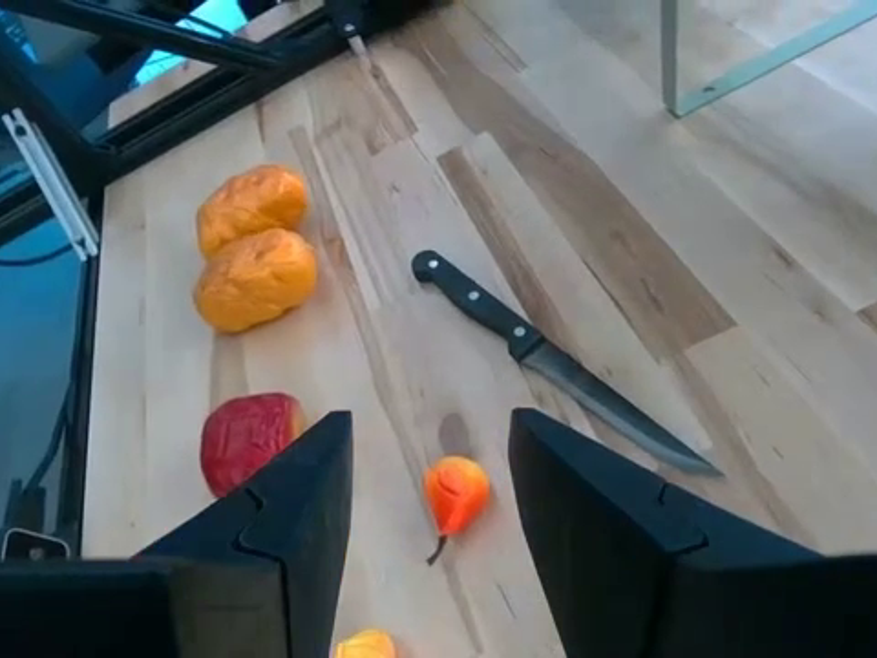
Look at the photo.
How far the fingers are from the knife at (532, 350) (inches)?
8.9
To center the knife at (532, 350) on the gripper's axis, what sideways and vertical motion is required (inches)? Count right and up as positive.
(2.8, -2.7)
